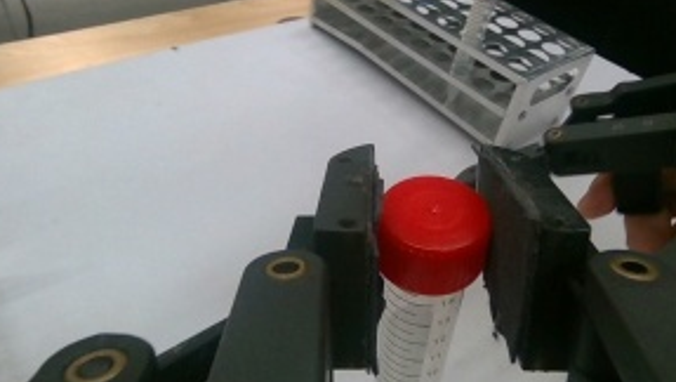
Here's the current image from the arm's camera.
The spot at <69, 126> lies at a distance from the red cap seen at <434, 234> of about 35 cm.
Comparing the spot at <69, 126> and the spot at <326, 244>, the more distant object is the spot at <69, 126>.
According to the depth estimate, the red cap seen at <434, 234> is 9 cm from the camera.
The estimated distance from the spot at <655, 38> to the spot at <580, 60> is 75 cm.
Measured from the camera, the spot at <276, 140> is 38 cm away.
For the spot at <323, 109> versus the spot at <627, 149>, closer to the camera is the spot at <627, 149>.
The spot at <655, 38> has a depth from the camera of 96 cm.
